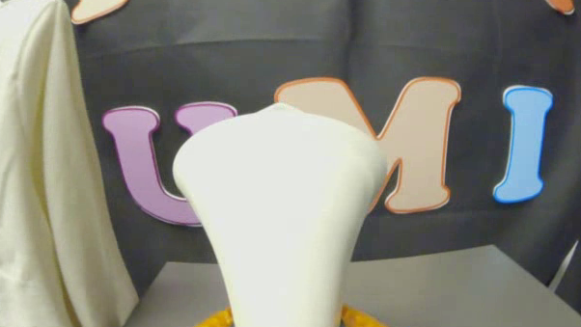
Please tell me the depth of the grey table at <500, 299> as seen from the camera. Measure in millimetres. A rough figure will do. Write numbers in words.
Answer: Three hundred eight millimetres.
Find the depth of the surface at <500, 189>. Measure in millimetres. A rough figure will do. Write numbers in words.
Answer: Five hundred forty-five millimetres.
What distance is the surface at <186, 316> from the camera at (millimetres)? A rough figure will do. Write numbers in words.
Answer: Three hundred twenty-eight millimetres.
